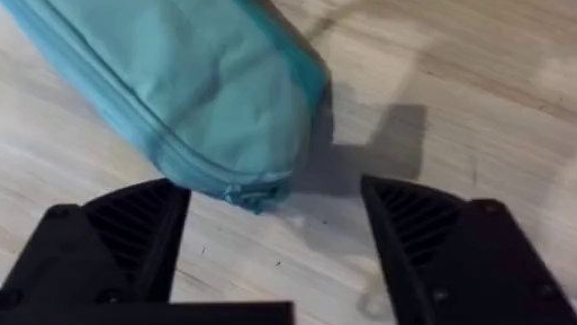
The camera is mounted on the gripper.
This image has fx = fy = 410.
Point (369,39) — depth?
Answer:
221 mm
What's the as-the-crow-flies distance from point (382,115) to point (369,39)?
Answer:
42 mm
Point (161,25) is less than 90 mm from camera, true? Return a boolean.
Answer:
false
